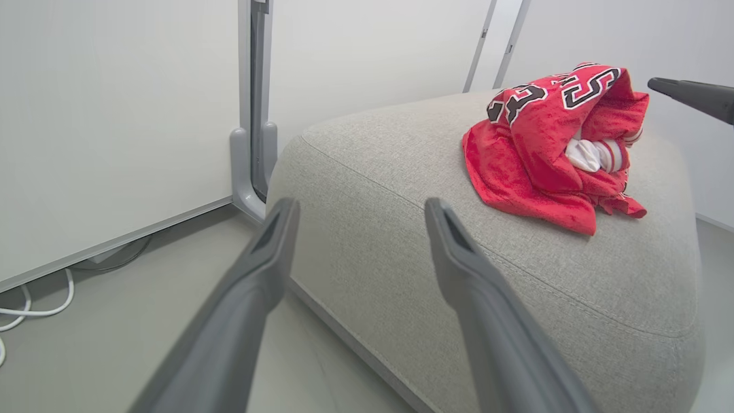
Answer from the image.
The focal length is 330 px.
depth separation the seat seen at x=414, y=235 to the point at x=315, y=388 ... 16.5 cm
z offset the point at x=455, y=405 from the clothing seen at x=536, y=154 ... 5.2 cm
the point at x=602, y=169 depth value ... 34.8 cm
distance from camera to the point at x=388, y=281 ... 38.8 cm
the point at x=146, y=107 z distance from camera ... 53.8 cm
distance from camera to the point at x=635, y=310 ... 27.3 cm
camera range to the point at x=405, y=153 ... 42.8 cm
